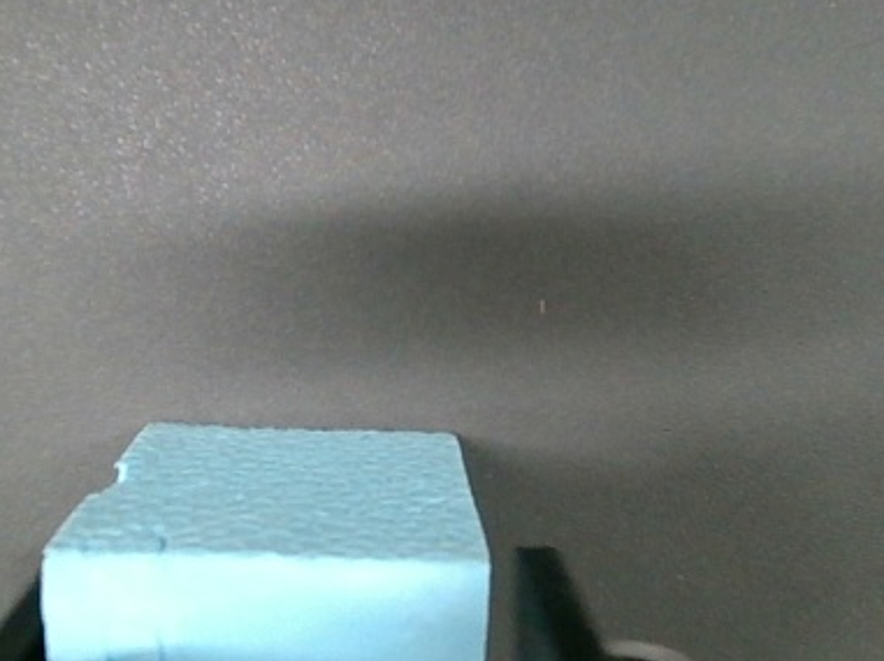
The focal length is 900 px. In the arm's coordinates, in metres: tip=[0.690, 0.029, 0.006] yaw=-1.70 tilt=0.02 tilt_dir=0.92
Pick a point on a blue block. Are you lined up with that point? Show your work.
Blue block: at (267, 625)
Going straight down, the gripper lands at: (310, 623)
Error right in the image ≈ -0.001 m
Error up in the image ≈ 0.024 m
Image right, in the arm's axes = (cos(yaw), sin(yaw)) = (cos(-1.70), sin(-1.70)) = (-0.129, -0.992)
Image up, in the arm's axes = (-sin(yaw), cos(yaw)) = (0.992, -0.129)
Move = error right × image right + error up × image up = -0.001 × (-0.129, -0.992) + 0.024 × (0.992, -0.129) = (0.024, -0.002) m
New position = tip + move = (0.690, 0.029) + (0.024, -0.002) = (0.714, 0.027) m
Length of the move = √(0.024² + (-0.002)²) = 0.024 m
Lined up (within 0.02 m)? 0.024 ≥ 0.02, so no
